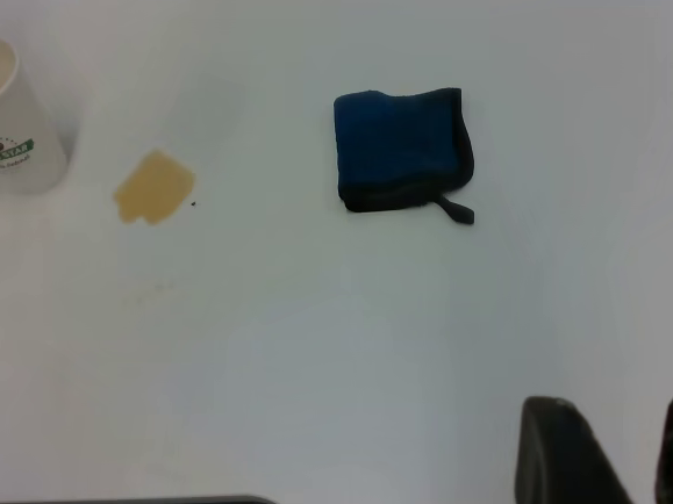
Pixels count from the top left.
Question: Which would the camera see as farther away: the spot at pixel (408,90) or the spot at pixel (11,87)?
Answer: I'd go with the spot at pixel (408,90).

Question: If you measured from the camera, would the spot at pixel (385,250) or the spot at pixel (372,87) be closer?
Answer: It looks like the spot at pixel (385,250) is nearer.

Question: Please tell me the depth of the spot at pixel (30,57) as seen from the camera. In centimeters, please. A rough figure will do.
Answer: The camera is 71 centimetres from the spot at pixel (30,57).

